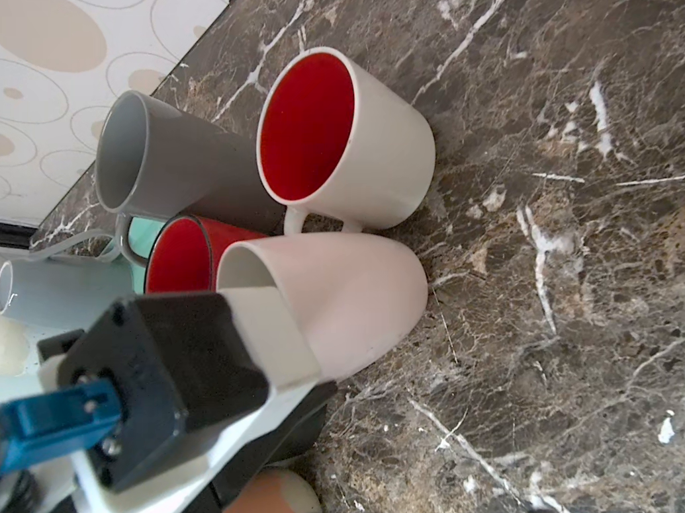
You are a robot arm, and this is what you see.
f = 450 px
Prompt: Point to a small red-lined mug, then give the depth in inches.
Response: (179,254), 14 inches

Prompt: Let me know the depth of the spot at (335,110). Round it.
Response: Somewhere near 12 inches.

